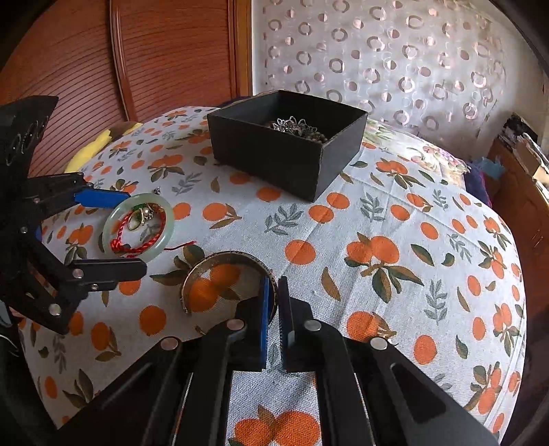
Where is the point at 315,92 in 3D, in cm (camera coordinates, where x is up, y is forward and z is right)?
(133.8, 169.0, 40.3)

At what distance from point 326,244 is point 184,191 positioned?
0.462ft

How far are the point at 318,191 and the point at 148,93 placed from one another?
3.088 ft

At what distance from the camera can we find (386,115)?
59.03 inches

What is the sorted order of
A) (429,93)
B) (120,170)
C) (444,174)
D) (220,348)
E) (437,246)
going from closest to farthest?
(220,348) < (437,246) < (120,170) < (444,174) < (429,93)

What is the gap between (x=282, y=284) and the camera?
0.109 metres

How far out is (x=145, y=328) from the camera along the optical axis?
0.108 meters

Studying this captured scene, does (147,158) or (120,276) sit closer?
(120,276)

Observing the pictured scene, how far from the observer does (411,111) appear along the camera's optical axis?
1332 mm

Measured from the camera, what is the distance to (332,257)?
14.4 centimetres

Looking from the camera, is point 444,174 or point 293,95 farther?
point 444,174

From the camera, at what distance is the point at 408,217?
170 millimetres

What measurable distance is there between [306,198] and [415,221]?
4.21 inches

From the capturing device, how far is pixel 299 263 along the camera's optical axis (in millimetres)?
141

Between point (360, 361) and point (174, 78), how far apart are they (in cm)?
113.0

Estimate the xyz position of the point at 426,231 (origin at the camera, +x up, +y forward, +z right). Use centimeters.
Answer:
(0.0, 15.9, 14.2)

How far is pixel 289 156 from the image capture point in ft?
0.514
